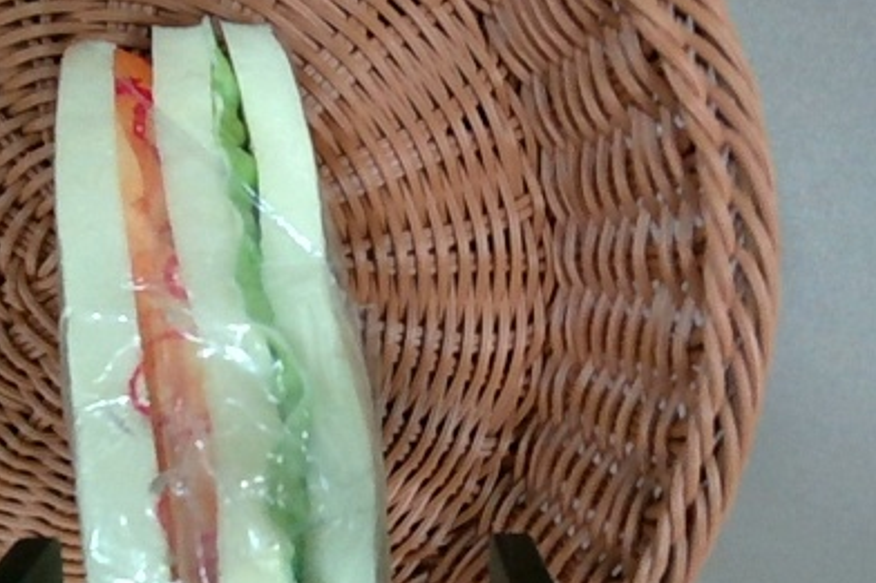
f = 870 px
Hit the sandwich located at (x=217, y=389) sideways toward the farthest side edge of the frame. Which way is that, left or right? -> Right
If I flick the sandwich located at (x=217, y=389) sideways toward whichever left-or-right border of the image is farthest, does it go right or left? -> Right
